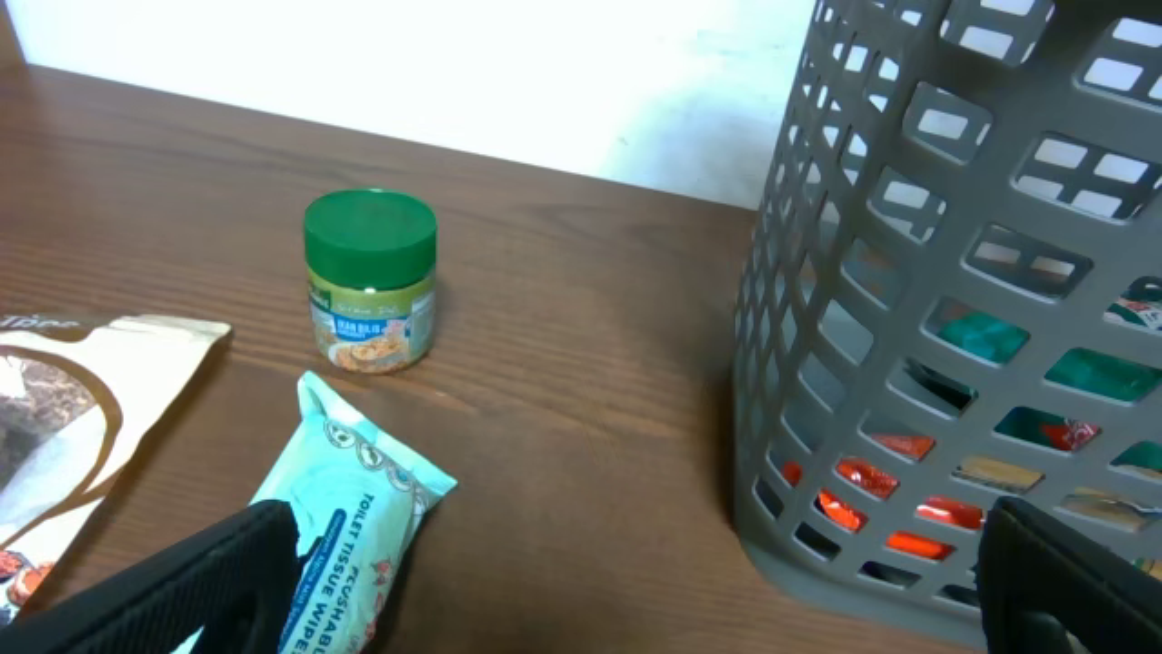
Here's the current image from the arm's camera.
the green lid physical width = 6 centimeters
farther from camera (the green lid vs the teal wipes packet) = the green lid
